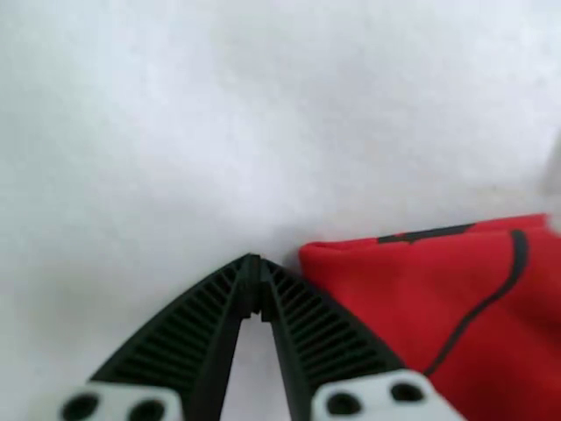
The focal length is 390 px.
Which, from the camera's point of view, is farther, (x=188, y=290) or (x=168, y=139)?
(x=168, y=139)

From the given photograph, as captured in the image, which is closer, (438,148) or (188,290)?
(188,290)

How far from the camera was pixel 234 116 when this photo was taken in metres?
0.153

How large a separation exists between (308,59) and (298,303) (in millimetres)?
91

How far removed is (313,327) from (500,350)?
3.71 inches

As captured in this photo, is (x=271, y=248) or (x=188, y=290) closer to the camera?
(x=188, y=290)

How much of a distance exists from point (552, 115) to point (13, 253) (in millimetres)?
223

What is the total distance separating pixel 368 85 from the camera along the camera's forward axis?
0.151 m

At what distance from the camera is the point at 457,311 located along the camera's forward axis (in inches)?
5.97

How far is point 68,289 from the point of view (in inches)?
6.56

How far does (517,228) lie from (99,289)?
0.173 m

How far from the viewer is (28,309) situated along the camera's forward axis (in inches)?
6.63

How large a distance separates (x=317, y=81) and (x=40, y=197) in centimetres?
11.8

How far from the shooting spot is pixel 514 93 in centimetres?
15.3

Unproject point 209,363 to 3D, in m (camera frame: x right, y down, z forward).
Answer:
(-0.016, 0.034, 0.088)

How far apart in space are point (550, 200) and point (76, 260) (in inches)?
7.70

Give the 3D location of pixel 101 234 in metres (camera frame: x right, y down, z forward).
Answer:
(-0.073, 0.010, 0.162)

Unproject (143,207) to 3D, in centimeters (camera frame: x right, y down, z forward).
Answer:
(-5.5, -0.1, 16.0)

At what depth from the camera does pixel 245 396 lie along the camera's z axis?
0.569 feet

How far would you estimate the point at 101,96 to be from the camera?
0.151m

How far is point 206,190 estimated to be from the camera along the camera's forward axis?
0.158m
